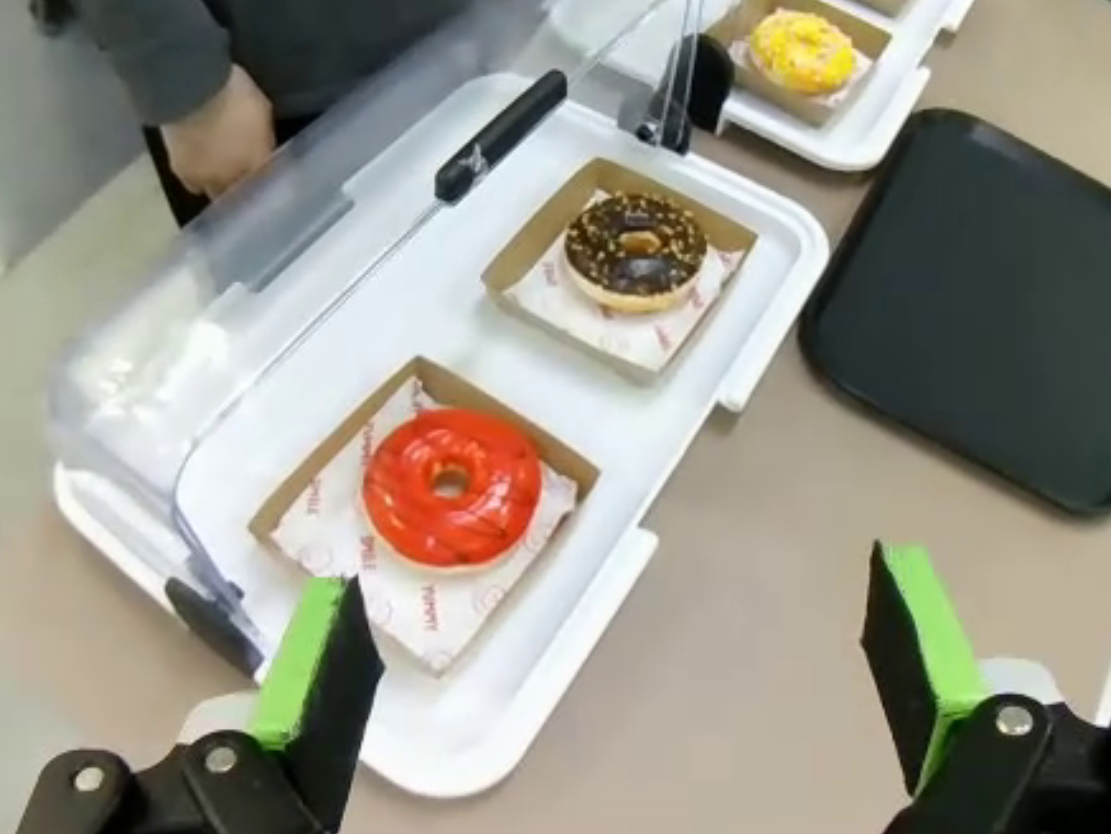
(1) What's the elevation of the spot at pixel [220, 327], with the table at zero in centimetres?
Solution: It's 18.0 cm up.
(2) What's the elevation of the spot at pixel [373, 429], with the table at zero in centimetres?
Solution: Its height is 2.1 cm.
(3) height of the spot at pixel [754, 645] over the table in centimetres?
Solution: Its height is 0.0 cm.
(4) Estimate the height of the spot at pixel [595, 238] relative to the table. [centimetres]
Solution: It's 3.6 cm up.
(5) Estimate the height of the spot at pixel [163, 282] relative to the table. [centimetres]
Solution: Its height is 17.5 cm.
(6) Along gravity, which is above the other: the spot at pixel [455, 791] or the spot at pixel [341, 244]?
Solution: It's the spot at pixel [341, 244].
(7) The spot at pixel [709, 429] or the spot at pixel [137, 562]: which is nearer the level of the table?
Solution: The spot at pixel [709, 429] is lower.
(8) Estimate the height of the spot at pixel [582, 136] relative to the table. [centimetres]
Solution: It's 2.0 cm up.
